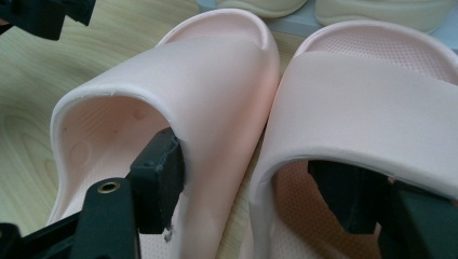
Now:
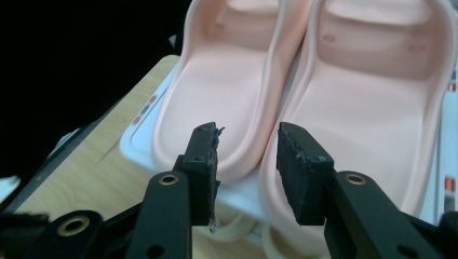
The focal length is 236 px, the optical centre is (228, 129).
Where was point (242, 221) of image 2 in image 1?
out of view
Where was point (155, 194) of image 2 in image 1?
on the gripper
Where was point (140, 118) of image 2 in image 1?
out of view
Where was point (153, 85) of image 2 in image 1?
out of view
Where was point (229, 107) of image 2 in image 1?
out of view
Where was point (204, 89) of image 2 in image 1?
out of view
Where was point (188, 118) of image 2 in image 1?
out of view
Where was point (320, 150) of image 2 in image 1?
on the gripper
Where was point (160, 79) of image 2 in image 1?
out of view
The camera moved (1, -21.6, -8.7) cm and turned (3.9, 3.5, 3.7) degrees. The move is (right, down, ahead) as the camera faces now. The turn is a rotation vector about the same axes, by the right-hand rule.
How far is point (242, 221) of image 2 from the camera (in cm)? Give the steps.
Match in image 1: out of view, so can't triangulate
Depth by eye ≈ 25.9 cm
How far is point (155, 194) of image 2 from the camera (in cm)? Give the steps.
Match in image 1: it moves with the camera, so can't triangulate
Depth by eye ≈ 6.3 cm
